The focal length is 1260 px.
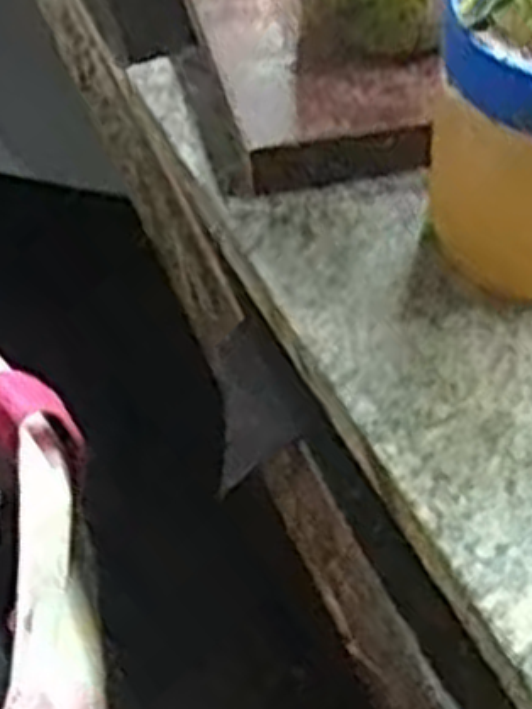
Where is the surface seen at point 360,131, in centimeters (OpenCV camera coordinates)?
(3.4, -7.7, 45.6)

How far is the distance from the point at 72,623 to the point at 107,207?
33.2 cm

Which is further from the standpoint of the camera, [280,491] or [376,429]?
[280,491]

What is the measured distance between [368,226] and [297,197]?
0.028 meters

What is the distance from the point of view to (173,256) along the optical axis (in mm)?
556

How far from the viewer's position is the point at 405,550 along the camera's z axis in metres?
0.378

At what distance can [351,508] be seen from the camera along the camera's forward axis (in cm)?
39.8

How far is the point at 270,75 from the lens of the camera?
462 millimetres

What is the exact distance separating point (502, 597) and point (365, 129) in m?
0.186

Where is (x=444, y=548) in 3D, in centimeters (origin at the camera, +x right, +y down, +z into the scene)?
(5.1, 5.6, 35.9)

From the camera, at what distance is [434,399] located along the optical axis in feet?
1.302

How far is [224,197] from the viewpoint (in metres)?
0.460

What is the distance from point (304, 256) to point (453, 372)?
0.233ft

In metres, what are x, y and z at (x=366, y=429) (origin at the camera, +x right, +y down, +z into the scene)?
(0.031, 0.023, 0.390)

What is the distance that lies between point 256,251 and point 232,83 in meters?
0.060

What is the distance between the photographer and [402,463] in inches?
15.00

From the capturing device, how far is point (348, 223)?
0.453 m

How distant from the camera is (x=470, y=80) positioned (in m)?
0.374

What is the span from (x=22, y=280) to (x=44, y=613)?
33.6 cm
